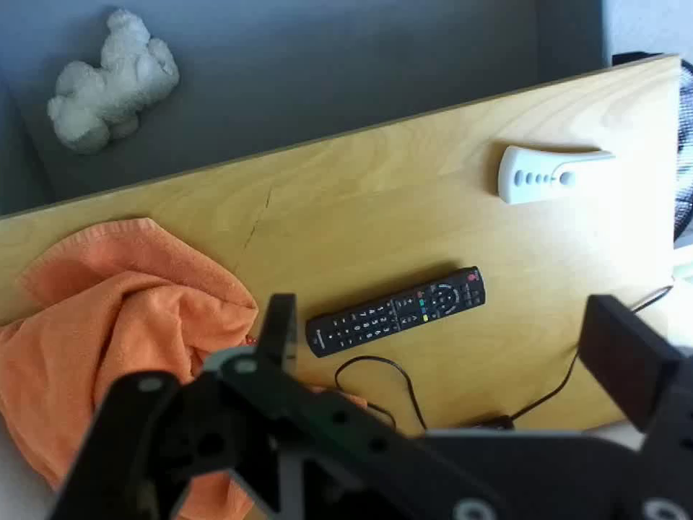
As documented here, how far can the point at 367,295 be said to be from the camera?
0.62m

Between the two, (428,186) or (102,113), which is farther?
(102,113)

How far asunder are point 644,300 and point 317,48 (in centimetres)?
54.2

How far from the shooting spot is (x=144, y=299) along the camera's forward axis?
51.6 centimetres

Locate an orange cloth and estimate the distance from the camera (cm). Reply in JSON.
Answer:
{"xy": [123, 325], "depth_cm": 50.3}

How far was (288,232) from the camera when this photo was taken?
0.57 meters

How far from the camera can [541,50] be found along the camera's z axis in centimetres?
75.7

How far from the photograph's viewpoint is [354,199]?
0.57 m

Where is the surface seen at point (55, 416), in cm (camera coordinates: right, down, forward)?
(-28.3, 15.2, 51.0)

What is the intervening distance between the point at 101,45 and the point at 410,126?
42.6cm

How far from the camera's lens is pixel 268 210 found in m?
0.56

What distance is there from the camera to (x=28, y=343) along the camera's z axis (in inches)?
20.34

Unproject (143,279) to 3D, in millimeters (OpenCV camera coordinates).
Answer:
(-204, 20, 528)

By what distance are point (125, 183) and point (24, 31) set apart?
21.9 centimetres

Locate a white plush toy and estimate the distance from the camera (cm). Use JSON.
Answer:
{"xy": [112, 84], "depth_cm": 63.6}

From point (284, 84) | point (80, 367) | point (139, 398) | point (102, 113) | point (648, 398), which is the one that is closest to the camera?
point (139, 398)

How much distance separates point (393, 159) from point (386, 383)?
28.3 cm

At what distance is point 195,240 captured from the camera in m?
0.56

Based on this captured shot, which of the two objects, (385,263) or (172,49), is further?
(172,49)
